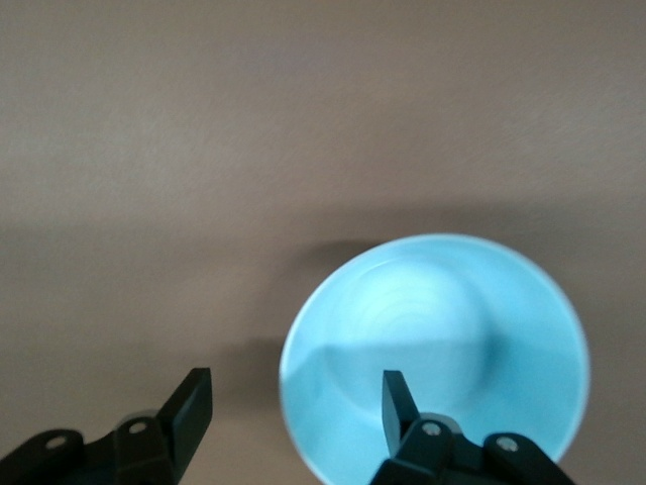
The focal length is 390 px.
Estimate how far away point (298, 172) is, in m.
0.185
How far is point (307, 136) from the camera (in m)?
0.183
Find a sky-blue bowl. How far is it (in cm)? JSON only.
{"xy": [436, 354], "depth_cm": 19.6}
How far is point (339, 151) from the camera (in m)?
0.184
